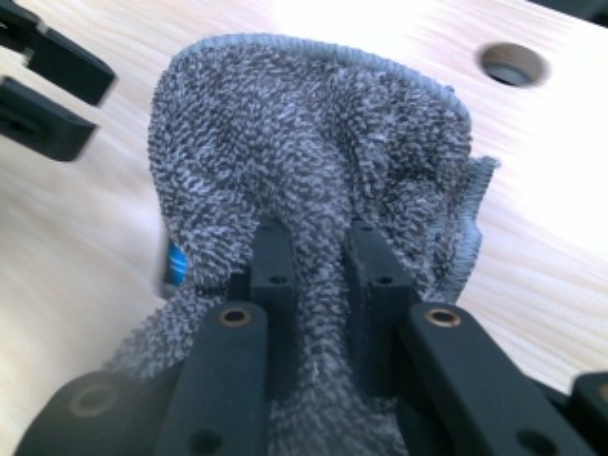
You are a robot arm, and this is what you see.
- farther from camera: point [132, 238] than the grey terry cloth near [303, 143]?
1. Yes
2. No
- 1
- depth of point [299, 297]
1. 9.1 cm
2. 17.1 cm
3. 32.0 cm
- 1
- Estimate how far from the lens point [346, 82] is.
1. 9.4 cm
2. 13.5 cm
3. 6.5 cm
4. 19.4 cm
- 2
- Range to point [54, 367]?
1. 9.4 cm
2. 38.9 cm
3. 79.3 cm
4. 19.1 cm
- 4
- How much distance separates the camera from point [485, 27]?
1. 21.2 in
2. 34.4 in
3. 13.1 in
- 3
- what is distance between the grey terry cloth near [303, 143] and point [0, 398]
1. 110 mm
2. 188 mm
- 2
